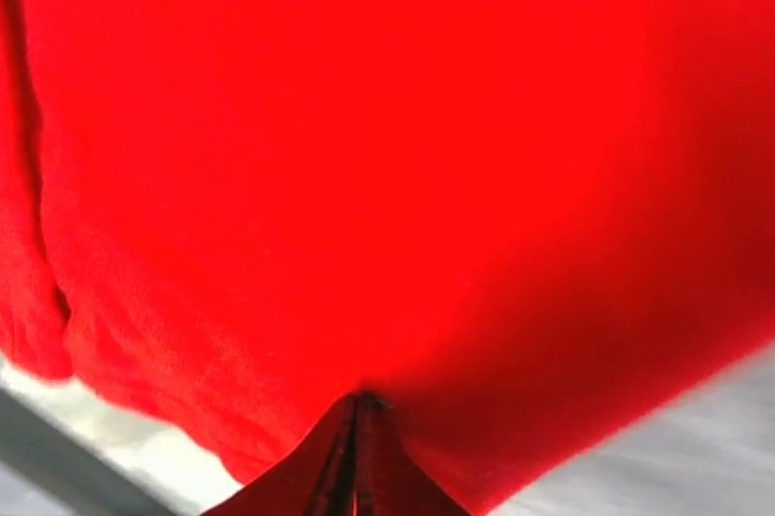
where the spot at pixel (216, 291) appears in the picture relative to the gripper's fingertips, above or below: above
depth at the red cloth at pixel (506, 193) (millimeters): 94
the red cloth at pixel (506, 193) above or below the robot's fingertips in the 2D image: above
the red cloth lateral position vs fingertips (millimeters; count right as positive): 24
